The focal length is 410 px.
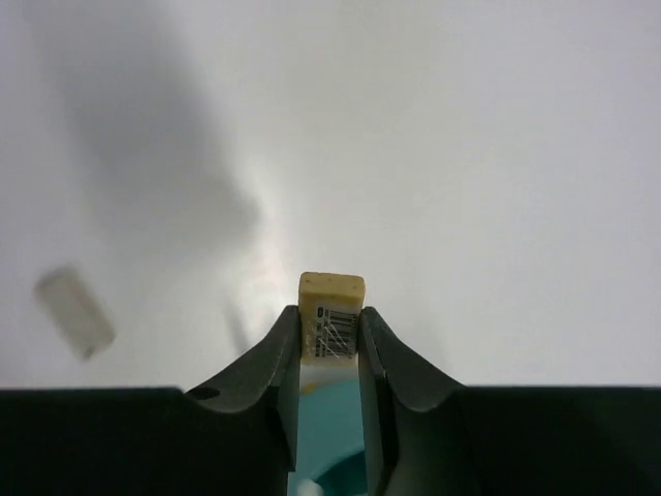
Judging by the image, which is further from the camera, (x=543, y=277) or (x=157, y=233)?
(x=543, y=277)

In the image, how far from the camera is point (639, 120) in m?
0.356

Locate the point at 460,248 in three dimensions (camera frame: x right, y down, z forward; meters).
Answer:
(0.098, -0.004, 0.327)

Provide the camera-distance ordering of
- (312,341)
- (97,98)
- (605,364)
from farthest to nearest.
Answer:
1. (605,364)
2. (97,98)
3. (312,341)

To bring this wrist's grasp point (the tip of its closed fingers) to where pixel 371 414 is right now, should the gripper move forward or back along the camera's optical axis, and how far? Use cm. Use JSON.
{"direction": "back", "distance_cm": 4.4}

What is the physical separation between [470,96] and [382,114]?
72 mm

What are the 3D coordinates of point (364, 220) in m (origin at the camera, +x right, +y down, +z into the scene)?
(0.019, -0.023, 0.295)

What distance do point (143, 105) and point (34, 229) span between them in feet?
0.311

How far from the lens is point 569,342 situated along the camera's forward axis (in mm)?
396

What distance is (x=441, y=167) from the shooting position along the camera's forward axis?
0.304m

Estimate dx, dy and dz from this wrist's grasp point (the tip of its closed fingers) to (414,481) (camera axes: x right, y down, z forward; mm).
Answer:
(15, 14, -87)

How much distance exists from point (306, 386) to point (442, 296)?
5.14 inches

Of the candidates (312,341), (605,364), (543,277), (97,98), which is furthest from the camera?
(605,364)

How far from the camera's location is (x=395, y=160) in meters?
0.291

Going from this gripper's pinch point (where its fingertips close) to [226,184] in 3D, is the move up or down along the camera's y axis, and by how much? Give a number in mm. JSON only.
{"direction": "up", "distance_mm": 65}

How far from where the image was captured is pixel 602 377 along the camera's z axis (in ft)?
1.395

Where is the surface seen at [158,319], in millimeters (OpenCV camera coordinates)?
(-118, 44, 266)

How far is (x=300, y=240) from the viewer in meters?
0.283

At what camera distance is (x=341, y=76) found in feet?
0.869

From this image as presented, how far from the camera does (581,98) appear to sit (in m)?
0.330

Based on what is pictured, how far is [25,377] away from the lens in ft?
0.815

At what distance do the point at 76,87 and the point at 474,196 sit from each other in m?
0.274

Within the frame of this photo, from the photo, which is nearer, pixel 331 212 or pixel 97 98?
pixel 97 98

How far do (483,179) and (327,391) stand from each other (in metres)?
0.200

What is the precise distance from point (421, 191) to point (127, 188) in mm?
199

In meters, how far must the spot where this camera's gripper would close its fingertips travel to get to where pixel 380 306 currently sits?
0.172

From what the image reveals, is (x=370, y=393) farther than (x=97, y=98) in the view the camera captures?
No
